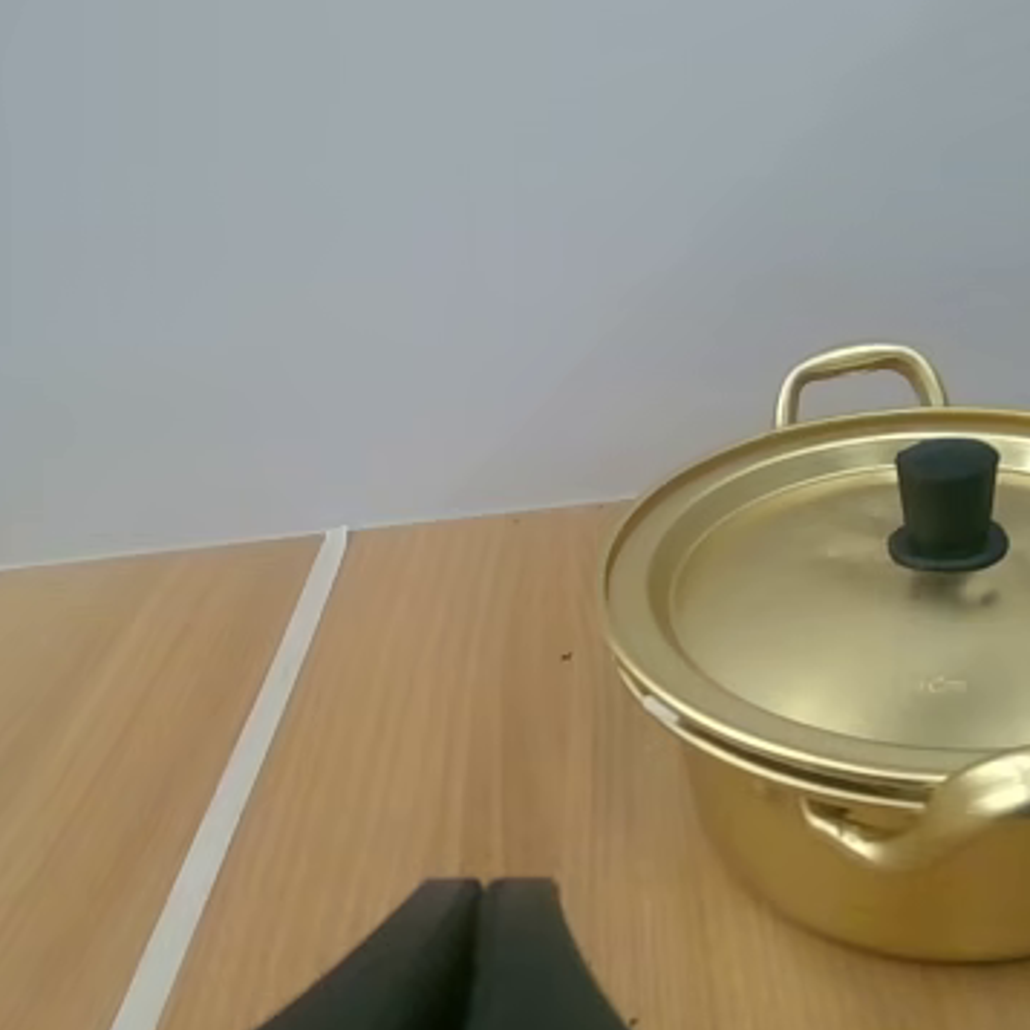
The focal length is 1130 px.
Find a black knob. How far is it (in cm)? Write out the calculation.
Pixel: (944, 509)
Opposite edges: (947, 439), (947, 572)
Apparent size = 572 − 439 = 133 px
Real size ≈ 3.1 cm
Depth = focal length × real size ÷ apparent size = 1130 × 3.1 ÷ 133 = 26.3 cm
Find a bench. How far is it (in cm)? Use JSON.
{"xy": [24, 786], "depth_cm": 36.9}
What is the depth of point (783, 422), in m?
0.34
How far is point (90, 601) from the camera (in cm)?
47.5
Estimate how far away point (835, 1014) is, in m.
0.26
